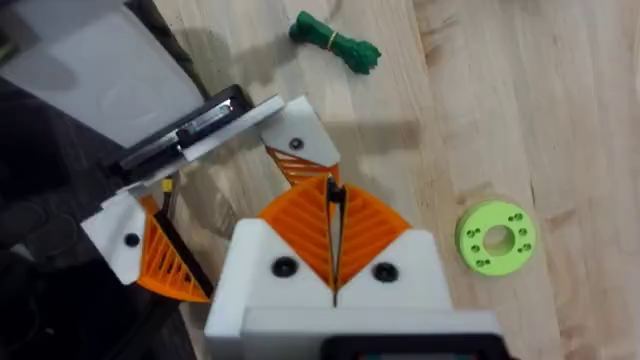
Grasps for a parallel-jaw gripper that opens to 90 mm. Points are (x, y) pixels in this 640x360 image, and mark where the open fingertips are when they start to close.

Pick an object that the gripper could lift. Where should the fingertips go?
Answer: [[463, 272], [490, 236]]

